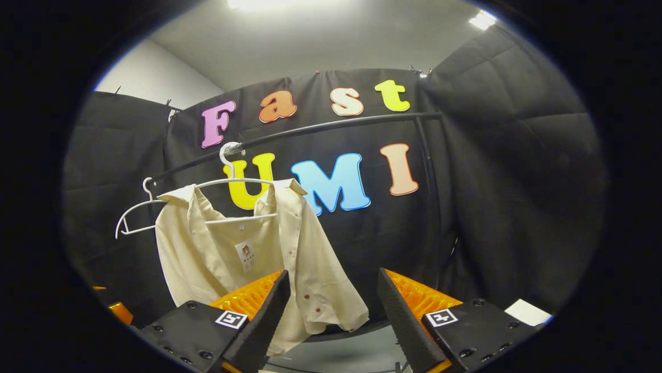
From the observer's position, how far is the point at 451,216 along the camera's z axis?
32.35 inches

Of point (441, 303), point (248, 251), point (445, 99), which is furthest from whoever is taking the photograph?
point (445, 99)

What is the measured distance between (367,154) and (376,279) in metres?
0.780

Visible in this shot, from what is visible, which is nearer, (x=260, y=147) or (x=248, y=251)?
(x=248, y=251)

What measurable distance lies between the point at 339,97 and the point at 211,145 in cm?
82.3

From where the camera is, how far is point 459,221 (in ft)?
2.463

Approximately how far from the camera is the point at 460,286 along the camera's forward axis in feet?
2.171

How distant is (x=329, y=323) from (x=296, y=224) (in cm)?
42.3

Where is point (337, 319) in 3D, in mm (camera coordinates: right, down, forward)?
(19, 487, 441)

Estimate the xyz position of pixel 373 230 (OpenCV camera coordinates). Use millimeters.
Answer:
(214, 252, 873)

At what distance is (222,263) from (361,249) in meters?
0.714

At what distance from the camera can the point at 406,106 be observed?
939mm

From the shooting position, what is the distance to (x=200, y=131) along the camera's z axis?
0.886 m

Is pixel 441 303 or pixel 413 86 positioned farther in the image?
pixel 413 86

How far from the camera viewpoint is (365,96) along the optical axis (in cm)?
94.8

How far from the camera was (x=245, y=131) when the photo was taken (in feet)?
2.997

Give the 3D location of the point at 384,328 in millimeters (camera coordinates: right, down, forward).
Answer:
(398, 1201, 923)

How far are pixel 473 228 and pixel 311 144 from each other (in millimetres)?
920

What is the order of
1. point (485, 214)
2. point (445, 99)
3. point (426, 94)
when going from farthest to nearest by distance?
point (426, 94), point (445, 99), point (485, 214)

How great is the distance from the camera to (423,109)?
0.936m

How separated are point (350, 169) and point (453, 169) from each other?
1.822 feet

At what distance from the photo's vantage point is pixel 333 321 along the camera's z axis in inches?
16.92

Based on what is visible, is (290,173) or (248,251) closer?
(248,251)
